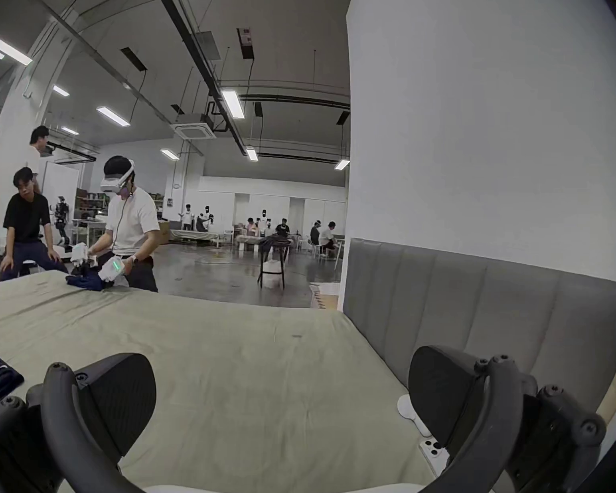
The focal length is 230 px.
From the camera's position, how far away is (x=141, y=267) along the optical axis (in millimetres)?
1166

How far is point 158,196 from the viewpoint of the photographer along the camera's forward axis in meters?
6.987

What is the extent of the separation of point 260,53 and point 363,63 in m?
4.770

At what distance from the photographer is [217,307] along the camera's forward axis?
997 millimetres

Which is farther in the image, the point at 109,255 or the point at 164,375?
the point at 109,255

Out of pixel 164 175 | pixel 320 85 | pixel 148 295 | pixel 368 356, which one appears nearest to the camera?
pixel 368 356

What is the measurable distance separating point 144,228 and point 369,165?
1.416 m

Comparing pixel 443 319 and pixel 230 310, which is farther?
pixel 230 310

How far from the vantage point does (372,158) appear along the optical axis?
3.901 feet

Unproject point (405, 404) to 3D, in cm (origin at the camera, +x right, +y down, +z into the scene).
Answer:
(24.0, 37.2, 42.7)

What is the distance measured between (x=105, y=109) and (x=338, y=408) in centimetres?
640.3

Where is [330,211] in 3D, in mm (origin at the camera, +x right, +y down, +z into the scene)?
(799, -1221, 7868)

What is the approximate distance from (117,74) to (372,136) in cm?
585.5

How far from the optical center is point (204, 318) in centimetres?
84.5

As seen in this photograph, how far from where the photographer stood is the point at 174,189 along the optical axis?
709.7 centimetres

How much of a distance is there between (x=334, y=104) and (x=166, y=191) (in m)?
6.438

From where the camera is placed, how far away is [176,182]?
279.94 inches

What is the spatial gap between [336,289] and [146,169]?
824.5cm

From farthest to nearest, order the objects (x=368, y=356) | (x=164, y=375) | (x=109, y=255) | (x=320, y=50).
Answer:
(x=320, y=50), (x=109, y=255), (x=368, y=356), (x=164, y=375)

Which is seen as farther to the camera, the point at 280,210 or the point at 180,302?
the point at 280,210

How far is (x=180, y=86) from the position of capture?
16.358 ft

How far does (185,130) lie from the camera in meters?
4.798

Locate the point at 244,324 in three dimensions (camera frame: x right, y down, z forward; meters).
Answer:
(-0.251, 0.317, 0.856)
